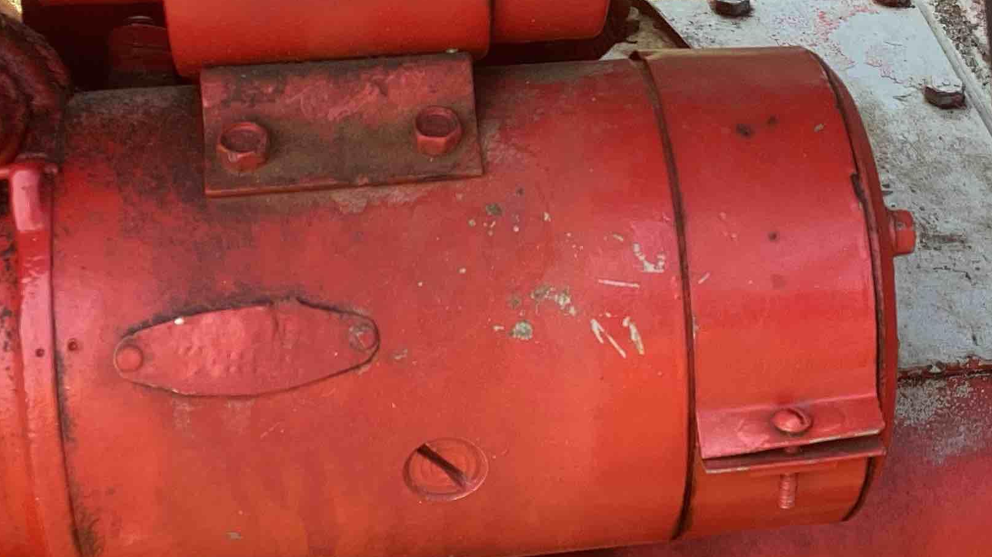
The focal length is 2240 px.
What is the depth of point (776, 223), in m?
0.525
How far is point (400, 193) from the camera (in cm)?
52.2
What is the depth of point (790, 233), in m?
0.525
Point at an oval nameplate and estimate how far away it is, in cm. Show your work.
Pixel: (247, 348)
Edge pixels: (115, 362), (377, 336)
Apparent span = sqrt((377 - 115)^2 + (362 - 336)^2) = 263 px
True span: about 5.9 cm
Distance = focal length * true span / apparent span = 2240 * 5.9 / 263 = 50.3 cm
